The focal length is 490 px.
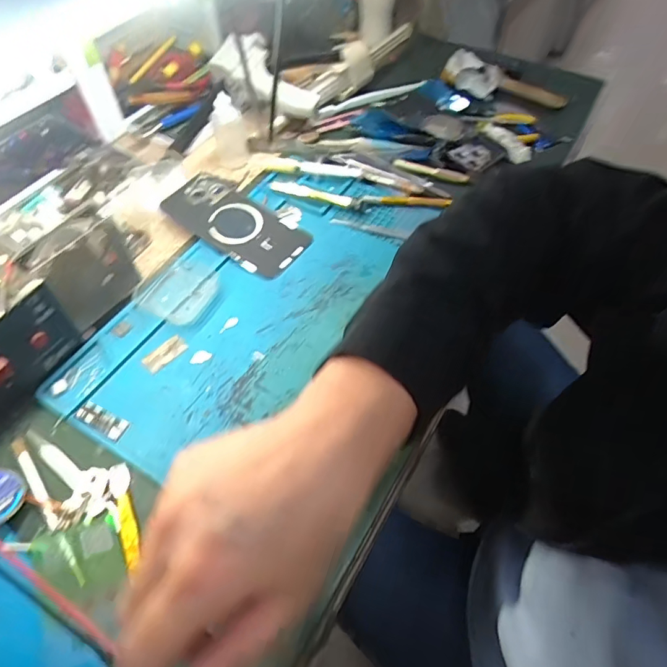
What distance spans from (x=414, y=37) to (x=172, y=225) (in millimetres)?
457

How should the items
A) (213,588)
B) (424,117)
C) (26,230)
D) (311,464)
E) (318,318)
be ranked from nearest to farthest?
(213,588) < (311,464) < (318,318) < (26,230) < (424,117)

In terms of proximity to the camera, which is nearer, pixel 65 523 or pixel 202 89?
pixel 65 523

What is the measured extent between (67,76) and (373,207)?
362 mm

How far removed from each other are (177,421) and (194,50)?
1.836 ft

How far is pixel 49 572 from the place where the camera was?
321mm

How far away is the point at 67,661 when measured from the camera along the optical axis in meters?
0.292

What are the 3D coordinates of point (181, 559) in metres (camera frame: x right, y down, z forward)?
(-0.057, 0.084, 0.181)

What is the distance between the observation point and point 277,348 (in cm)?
42.8

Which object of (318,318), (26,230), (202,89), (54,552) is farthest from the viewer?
(202,89)

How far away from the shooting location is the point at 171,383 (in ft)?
1.337

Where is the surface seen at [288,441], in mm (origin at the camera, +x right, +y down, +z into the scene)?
(-20, 48, 217)

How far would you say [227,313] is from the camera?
1.471 feet

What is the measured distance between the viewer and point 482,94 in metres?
0.639

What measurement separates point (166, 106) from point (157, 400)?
0.430 m

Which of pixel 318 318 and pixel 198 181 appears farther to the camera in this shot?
pixel 198 181

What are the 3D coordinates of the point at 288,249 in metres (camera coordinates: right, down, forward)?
(-0.046, -0.086, 0.493)

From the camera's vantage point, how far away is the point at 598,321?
11.38 inches

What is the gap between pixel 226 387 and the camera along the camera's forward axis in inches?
16.08

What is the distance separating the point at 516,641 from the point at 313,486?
27.5 centimetres

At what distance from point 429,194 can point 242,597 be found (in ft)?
1.478

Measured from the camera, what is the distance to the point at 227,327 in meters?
0.441

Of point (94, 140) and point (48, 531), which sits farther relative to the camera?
point (94, 140)
